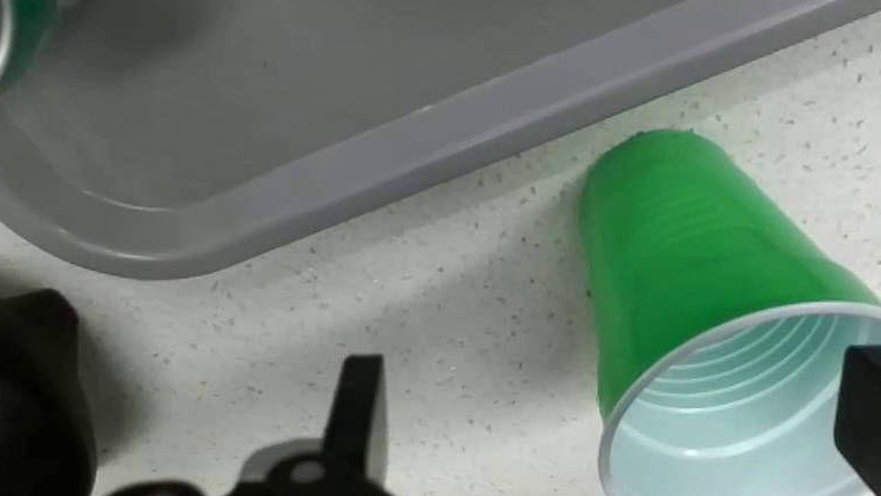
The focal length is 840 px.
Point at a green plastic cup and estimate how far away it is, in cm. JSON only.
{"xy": [731, 313], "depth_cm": 20.1}
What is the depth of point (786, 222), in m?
0.24
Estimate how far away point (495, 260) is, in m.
0.33
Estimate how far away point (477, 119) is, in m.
0.28
